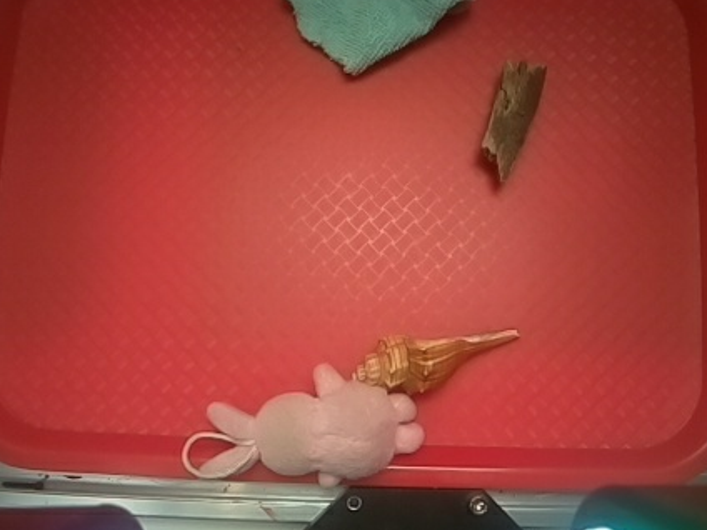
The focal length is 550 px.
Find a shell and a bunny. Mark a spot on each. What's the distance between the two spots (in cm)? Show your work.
Shell: pixel (412, 365), depth ~ 25.7 cm
Bunny: pixel (337, 435), depth ~ 24.8 cm
Offset across the image ~ 4.7 cm
Depth offset = 25.7 - 24.8 = 0.9 cm
Distance = sqrt(offset across the image**2 + depth offset**2) = sqrt(4.7**2 + 0.9**2) = 4.8 cm
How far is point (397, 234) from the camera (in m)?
0.287
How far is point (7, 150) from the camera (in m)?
0.294
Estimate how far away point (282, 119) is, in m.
0.292
